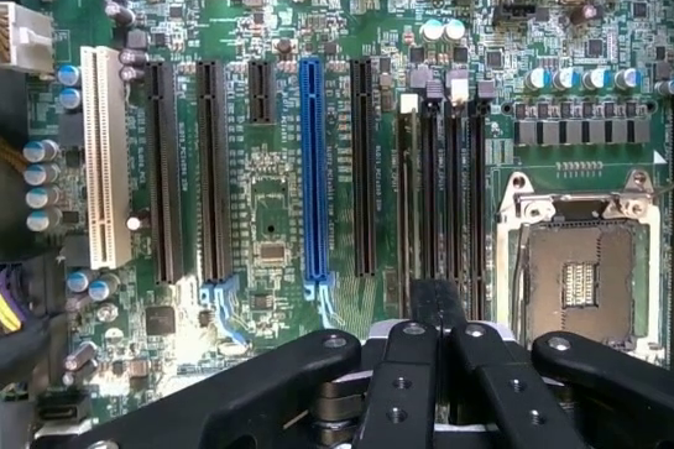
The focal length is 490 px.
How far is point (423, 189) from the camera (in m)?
0.21
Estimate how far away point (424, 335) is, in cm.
11.6
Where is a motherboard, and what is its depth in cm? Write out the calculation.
Location: (292, 139)
Endpoints: (57, 192), (672, 138)
Apparent span = √((672 - 57)² + (192 - 138)²) = 617 px
Physical span ≈ 26.8 cm
Distance = focal length · physical span / apparent span = 490 · 26.8 / 617 = 21.3 cm
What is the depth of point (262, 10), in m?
0.20
